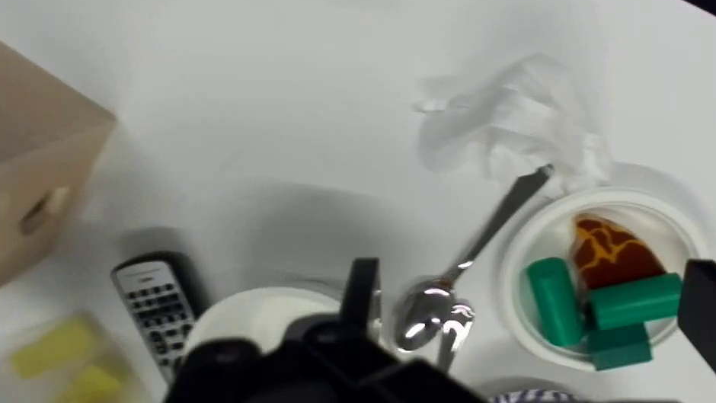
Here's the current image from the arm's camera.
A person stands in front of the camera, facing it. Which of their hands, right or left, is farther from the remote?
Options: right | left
left
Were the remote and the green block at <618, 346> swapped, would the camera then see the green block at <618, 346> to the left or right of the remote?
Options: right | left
left
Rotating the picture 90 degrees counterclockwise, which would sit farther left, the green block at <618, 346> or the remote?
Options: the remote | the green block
the remote
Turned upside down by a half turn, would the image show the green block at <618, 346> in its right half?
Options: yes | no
no
